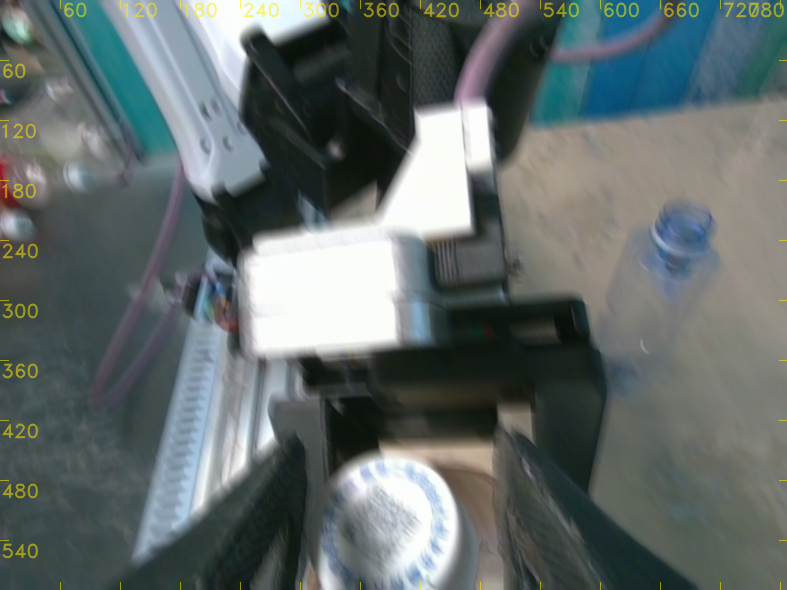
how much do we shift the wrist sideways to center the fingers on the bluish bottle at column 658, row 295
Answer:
right: 17.4 centimeters
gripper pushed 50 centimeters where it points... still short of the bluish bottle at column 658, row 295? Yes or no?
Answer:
no
